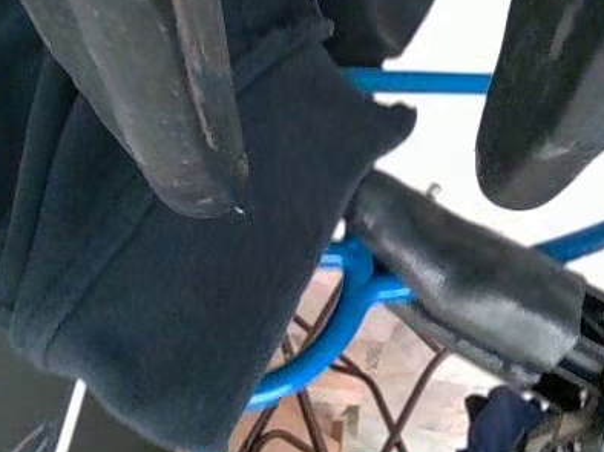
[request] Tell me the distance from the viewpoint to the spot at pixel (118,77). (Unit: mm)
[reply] About 64 mm
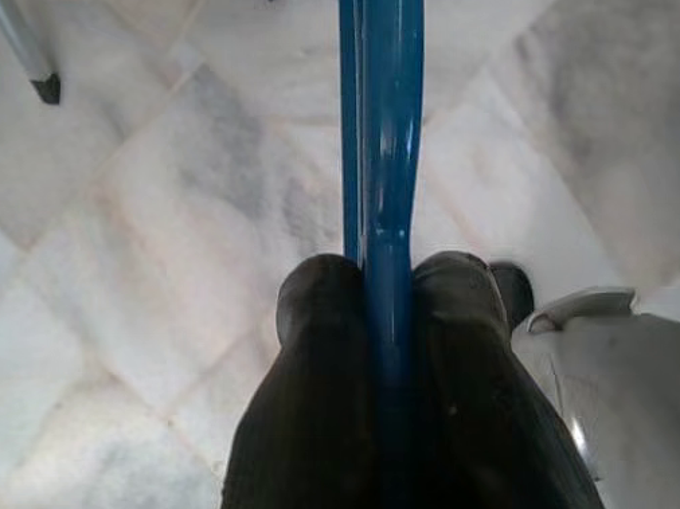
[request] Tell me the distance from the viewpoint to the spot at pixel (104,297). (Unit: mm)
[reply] About 650 mm
